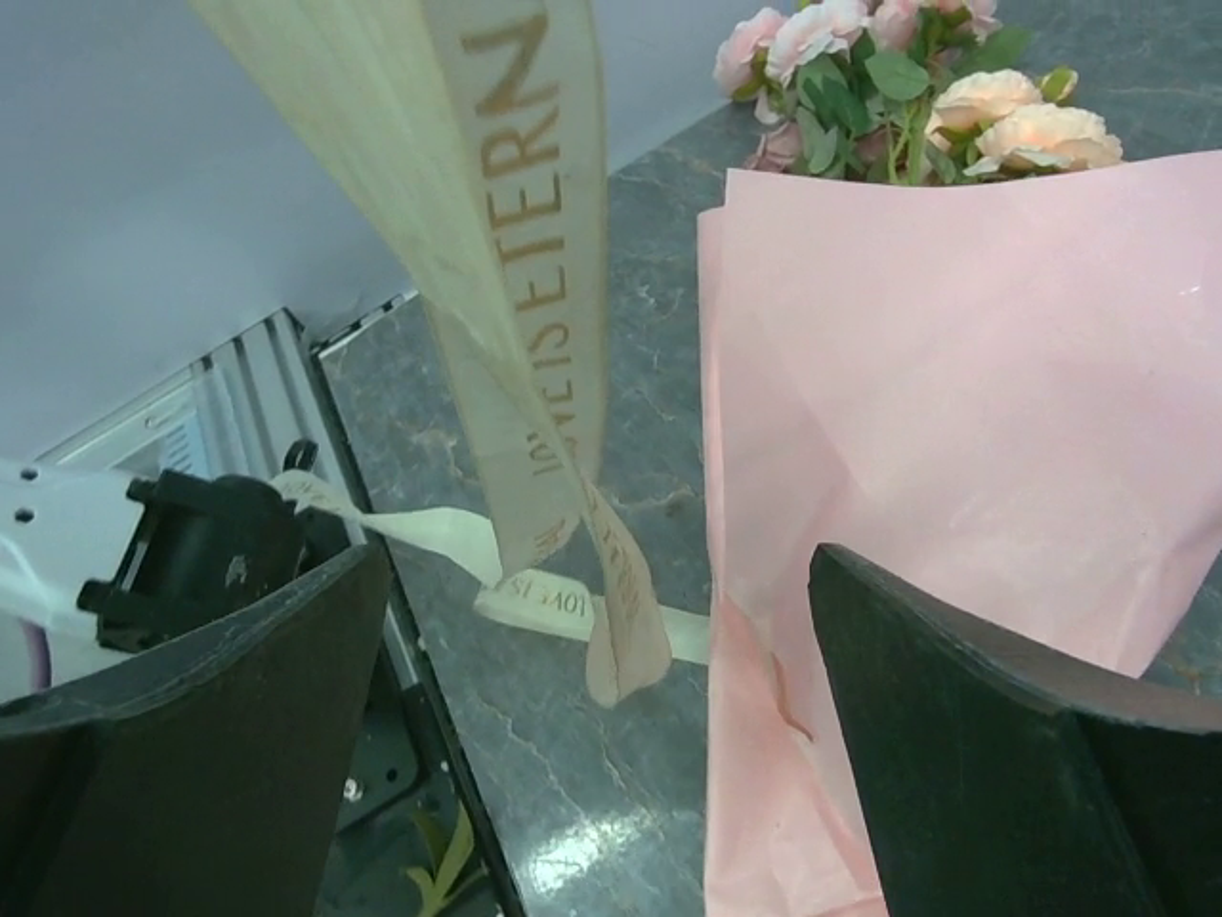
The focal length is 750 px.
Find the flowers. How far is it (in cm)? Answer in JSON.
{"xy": [898, 86], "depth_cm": 46.1}
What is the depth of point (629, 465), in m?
0.44
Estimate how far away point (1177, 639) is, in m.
0.31
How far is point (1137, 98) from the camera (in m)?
0.47
